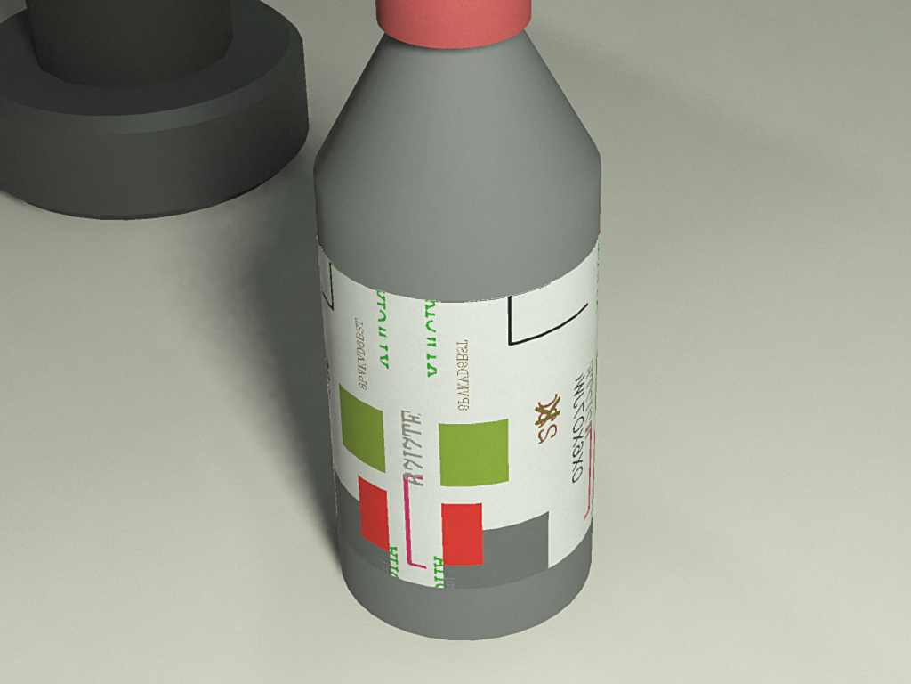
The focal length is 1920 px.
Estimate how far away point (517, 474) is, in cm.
39.8
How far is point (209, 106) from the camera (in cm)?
56.5
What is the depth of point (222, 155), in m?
0.572
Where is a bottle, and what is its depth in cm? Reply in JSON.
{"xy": [460, 324], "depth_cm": 37.5}
